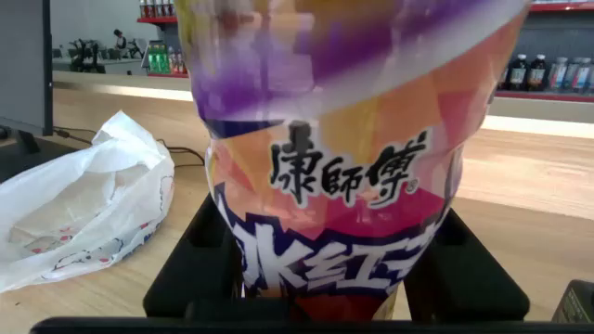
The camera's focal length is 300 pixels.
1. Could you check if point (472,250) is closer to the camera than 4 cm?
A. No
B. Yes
A
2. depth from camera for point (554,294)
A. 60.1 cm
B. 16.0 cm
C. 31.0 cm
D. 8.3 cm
C
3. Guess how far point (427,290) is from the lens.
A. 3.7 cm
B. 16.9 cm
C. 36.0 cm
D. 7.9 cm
D
